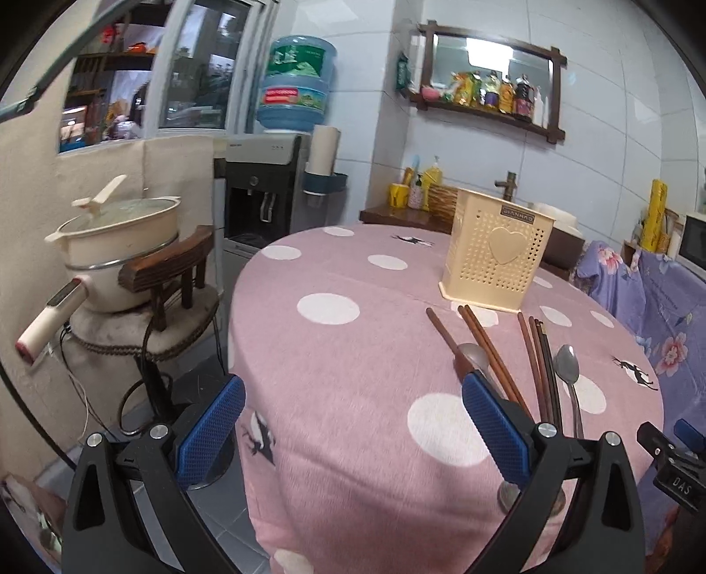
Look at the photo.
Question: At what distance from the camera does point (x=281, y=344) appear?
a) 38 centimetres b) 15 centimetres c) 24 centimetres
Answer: c

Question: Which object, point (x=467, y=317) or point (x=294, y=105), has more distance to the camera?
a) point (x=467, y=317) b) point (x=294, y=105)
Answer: b

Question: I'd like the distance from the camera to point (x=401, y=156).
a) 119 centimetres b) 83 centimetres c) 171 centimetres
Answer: a

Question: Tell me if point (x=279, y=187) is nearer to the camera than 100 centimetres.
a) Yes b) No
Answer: a

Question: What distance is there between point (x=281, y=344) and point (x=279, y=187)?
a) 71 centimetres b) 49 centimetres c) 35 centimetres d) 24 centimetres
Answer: a

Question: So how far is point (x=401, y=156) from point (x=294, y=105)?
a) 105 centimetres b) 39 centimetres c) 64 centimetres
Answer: c

